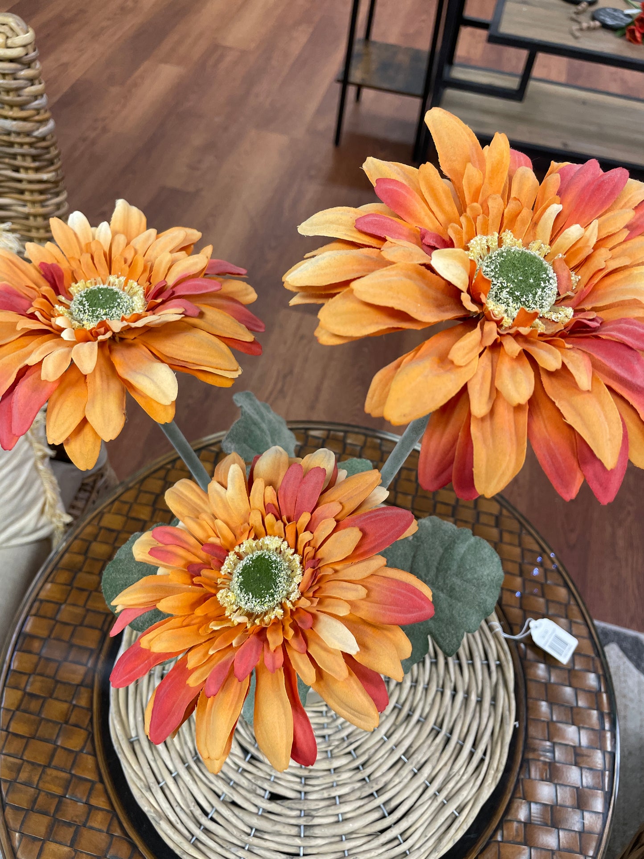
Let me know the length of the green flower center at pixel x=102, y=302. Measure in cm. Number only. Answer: 3.8
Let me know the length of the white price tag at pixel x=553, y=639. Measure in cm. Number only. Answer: 3.3
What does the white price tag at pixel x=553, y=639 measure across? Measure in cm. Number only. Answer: 1.7
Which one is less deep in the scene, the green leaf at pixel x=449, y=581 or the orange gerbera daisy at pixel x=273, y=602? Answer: orange gerbera daisy
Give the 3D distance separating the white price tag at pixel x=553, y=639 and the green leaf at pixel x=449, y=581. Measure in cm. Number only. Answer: 14.5
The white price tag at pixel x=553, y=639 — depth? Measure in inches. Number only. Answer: 23.8
